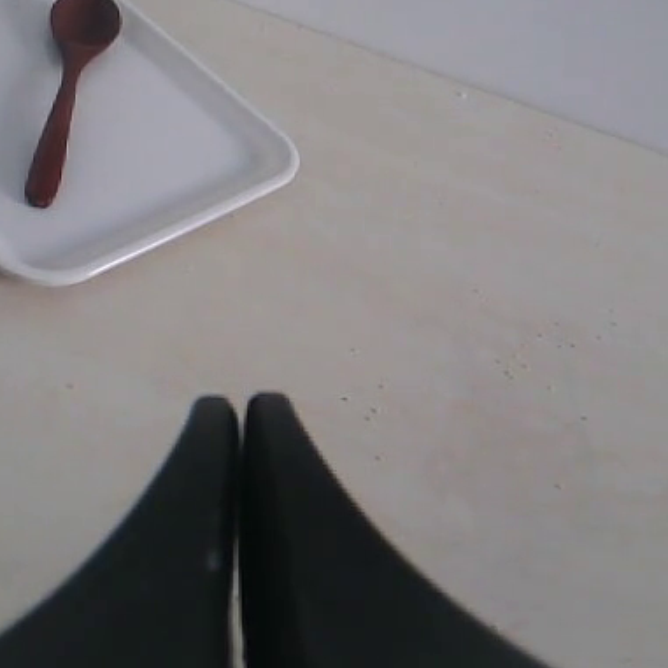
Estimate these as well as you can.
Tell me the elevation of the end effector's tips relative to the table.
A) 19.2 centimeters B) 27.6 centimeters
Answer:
A
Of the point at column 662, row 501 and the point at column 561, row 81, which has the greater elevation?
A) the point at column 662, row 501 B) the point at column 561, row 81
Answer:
B
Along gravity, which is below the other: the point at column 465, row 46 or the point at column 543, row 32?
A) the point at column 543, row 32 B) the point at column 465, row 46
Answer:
B
